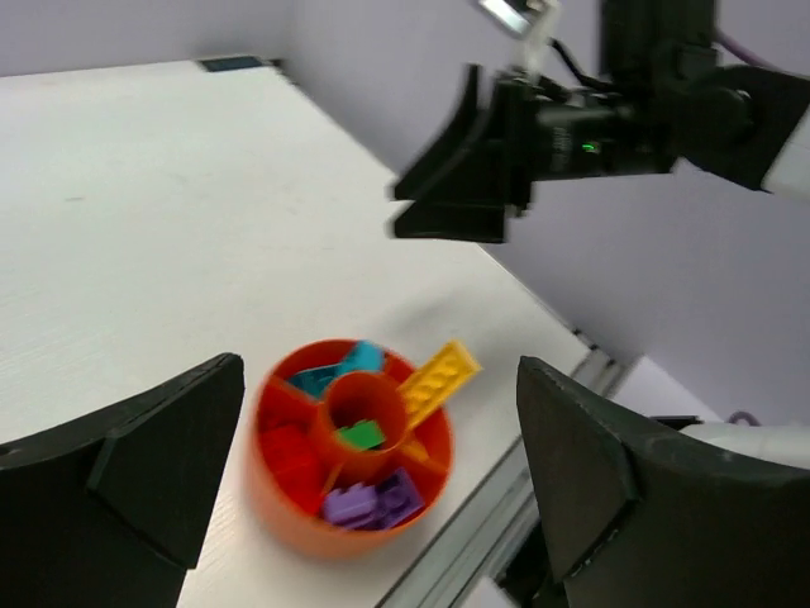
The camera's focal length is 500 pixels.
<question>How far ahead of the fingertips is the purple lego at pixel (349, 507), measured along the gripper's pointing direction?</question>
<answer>That'd be 0.8 inches.</answer>
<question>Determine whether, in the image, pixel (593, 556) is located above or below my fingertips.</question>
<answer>Pixel (593, 556) appears below the fingertips in the image.</answer>
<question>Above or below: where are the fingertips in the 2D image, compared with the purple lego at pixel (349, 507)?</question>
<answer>In the 2D image, the fingertips are above the purple lego at pixel (349, 507).</answer>
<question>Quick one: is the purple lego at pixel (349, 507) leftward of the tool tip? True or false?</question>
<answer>true</answer>
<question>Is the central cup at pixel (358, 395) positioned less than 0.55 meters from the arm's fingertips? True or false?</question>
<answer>true</answer>
